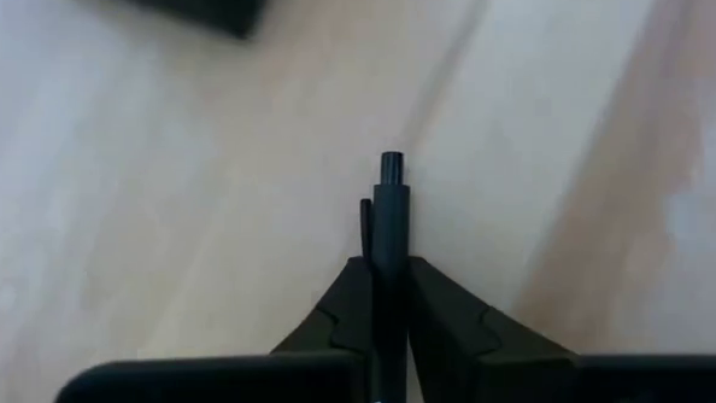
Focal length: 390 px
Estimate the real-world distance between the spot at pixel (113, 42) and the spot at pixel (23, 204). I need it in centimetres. 6.5cm.
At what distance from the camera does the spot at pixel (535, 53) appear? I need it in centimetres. 10.4cm.
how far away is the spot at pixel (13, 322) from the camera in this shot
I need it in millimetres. 128mm.
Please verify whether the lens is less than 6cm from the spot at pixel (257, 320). No.
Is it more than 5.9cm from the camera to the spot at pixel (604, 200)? Yes.
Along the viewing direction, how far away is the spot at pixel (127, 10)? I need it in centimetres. 13.6cm.
